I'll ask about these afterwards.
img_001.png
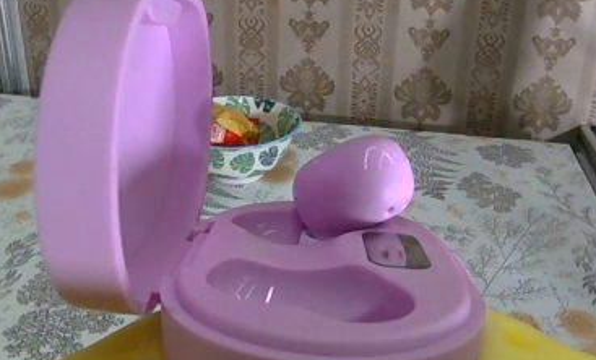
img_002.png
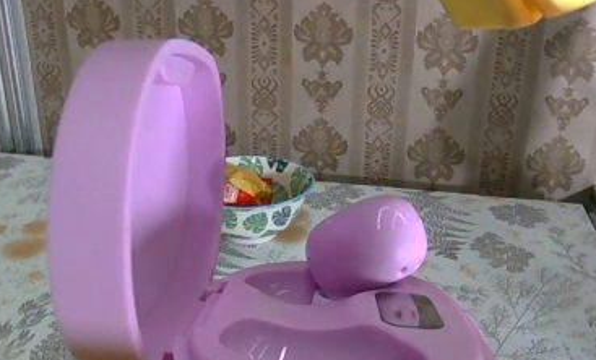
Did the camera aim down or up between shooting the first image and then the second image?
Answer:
up
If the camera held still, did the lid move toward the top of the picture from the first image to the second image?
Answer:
no
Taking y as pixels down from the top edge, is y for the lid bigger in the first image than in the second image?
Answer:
no
